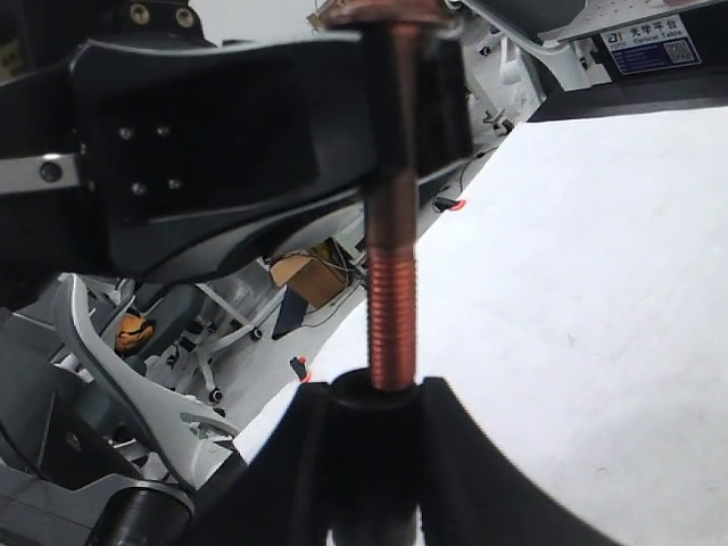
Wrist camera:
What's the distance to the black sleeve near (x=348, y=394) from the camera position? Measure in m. The depth is 0.10 meters.
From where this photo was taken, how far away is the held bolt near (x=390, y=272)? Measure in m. That's 0.10 meters.
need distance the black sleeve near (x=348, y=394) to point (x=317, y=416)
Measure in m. Somewhere around 0.01 meters.
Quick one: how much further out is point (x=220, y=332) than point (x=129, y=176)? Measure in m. About 2.87 meters further away.
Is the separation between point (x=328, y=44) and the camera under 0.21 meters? Yes.
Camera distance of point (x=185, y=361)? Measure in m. Around 3.06 meters.
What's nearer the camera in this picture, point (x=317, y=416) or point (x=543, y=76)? Point (x=317, y=416) is in front.
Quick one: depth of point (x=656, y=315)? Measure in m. The camera is 0.44 meters from point (x=656, y=315).
